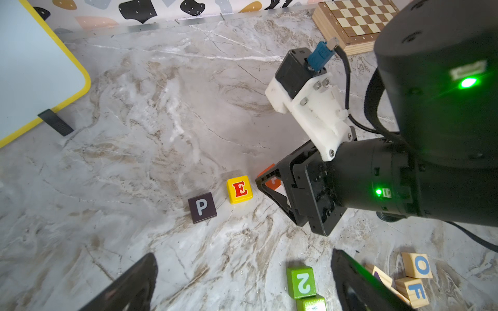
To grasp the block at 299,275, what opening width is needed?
3.3 cm
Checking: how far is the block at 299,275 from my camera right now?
21.4 cm
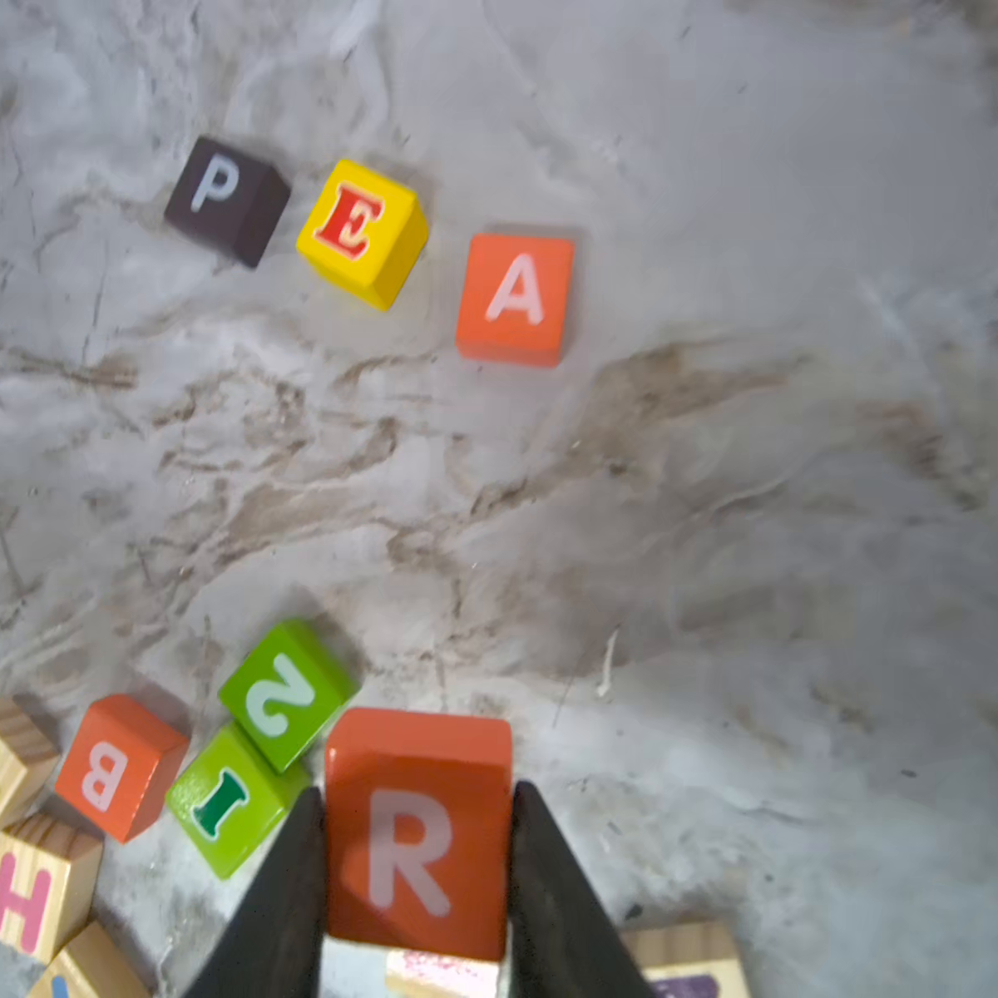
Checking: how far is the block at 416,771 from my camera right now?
8.5 cm
